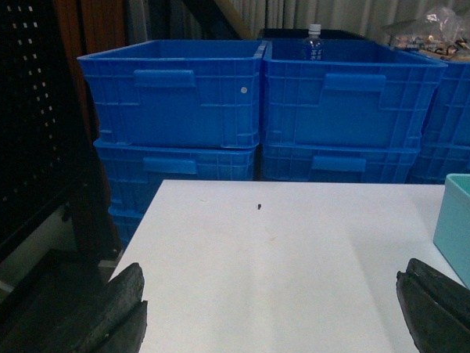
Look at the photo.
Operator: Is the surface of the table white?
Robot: Yes, it is.
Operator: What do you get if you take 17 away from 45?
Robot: 28
Operator: Are my fingertips within 20 centimetres of the box at (467, 227)?
Robot: no
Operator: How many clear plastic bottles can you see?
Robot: One
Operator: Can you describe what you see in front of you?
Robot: I see a mostly bare white table with a small dark speck on it and part of a teal container at the right edge. Behind it are stacked blue plastic crates, with a clear bottle near the top. The dark fingers of my gripper show in the lower corners.
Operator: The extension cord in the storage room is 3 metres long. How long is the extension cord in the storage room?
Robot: 3 metres
